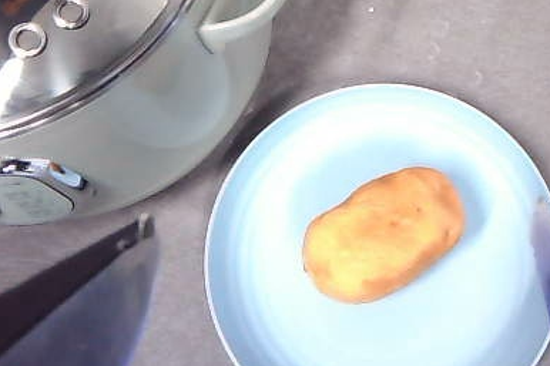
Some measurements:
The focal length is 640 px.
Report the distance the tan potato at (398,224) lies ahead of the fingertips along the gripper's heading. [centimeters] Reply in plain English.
Measured along the approach axis, the fingertips are short of the tan potato at (398,224) by 17.1 cm.

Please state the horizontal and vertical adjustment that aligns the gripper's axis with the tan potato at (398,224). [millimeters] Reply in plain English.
The sideways and vertical offset from the gripper's axis to the tan potato at (398,224) is 25 mm right and 103 mm down.

